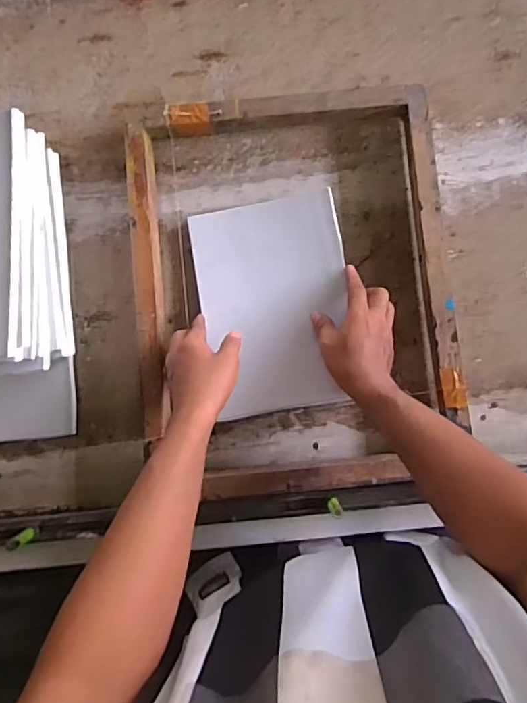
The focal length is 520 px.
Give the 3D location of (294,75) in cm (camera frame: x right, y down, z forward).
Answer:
(4.6, -39.5, 68.4)

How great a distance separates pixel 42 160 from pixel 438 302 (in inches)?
20.43

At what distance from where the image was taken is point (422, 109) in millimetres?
617

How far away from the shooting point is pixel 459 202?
2.173 ft

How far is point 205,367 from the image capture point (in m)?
0.57

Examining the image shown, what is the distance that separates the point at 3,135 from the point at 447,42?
58.2 centimetres

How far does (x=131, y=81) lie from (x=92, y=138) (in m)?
0.10

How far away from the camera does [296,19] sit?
679mm

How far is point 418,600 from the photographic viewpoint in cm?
39.7

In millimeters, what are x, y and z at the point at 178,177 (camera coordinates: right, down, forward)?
(-114, -245, 695)

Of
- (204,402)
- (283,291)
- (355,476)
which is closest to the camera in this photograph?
(204,402)

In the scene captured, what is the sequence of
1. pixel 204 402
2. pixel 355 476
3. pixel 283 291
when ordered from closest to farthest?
pixel 204 402
pixel 355 476
pixel 283 291

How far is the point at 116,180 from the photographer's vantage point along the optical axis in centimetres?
70.5

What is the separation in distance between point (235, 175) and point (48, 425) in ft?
1.32

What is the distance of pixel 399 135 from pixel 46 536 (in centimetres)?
68.1

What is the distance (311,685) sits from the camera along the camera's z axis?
35.2cm

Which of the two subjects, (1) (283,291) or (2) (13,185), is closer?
(2) (13,185)

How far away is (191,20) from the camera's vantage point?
687 mm

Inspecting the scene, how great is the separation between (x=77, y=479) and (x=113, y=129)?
46.9 cm

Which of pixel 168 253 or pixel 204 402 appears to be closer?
pixel 204 402

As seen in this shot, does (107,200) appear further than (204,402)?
Yes

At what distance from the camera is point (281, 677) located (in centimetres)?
35.5

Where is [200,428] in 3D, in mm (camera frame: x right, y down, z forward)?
(-61, 70, 537)
